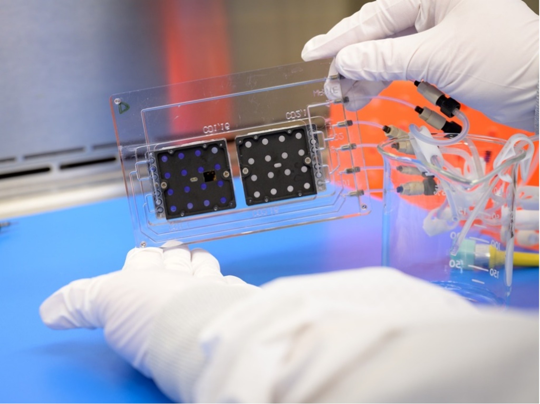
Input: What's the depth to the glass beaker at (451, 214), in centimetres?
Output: Approx. 45.4 cm
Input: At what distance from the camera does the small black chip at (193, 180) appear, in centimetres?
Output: Approx. 48.9 cm
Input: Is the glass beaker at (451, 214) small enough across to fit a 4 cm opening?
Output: No
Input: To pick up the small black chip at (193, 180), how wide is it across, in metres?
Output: Approx. 0.040 m
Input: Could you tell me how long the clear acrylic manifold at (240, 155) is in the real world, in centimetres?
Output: Approx. 14.4 cm
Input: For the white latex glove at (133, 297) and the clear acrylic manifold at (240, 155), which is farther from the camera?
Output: The clear acrylic manifold
